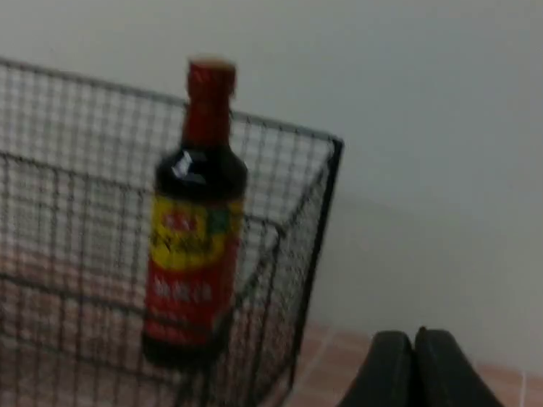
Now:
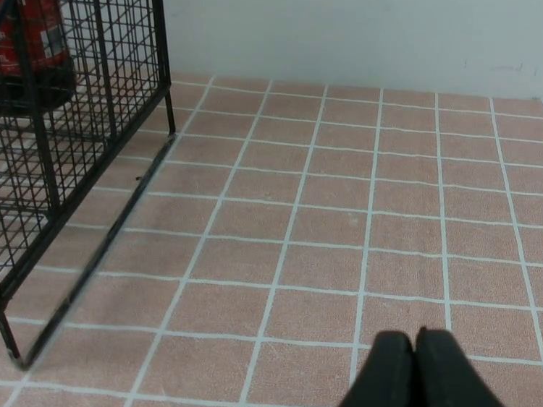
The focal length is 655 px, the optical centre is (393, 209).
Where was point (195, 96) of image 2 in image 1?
[314, 351]
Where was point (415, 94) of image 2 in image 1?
[504, 371]
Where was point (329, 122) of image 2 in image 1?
hidden
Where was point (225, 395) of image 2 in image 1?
out of view
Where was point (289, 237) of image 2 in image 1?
out of view
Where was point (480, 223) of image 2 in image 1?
out of view
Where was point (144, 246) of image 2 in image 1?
out of view
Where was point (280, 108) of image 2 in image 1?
hidden
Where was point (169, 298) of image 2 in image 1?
out of view
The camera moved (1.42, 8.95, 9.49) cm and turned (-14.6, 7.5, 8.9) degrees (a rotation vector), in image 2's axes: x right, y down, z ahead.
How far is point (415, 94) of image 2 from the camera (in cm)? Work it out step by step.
In image 1: (504, 371)
Lens distortion: small
Without the rotation = (504, 371) rotated by (14.6, -7.5, -8.9) degrees = (425, 189)
Parallax in y = 189 - 94 = 95 px
Pixels from centre = 189 - 209 = -20 px
Depth = (focal length × move down - pixels from centre × move ahead) / parallax = (655 × 8.95 - (-20) × 9.49) / 95 = (5862.25 - (-189.8)) / 95 = 6052.05 / 95 = 63.7 cm
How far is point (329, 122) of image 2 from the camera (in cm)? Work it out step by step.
In image 1: hidden, so can't triangulate
Depth by eye ≈ 58.2 cm
